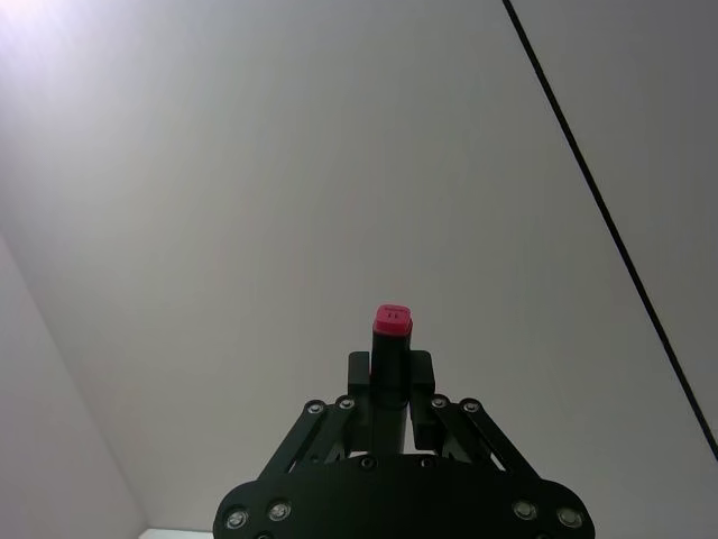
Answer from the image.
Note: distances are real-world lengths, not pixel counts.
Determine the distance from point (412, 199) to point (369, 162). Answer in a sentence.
The distance separating point (412, 199) and point (369, 162) is roughly 5.0 centimetres.
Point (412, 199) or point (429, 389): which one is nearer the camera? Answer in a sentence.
Comparing how far point (412, 199) and point (429, 389) are from the camera, the nearer is point (429, 389).
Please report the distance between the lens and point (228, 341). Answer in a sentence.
The camera is separated from point (228, 341) by 55.9 centimetres.
